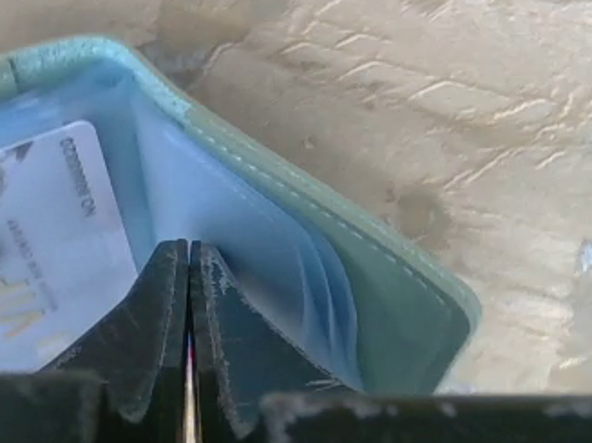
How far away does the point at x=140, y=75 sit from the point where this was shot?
approx. 5.2 inches
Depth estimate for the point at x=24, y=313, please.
approx. 6.3 inches
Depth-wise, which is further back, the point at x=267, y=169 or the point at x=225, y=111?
the point at x=225, y=111
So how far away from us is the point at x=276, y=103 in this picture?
approx. 6.8 inches
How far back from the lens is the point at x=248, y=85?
approx. 6.8 inches
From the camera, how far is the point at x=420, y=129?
approx. 6.7 inches
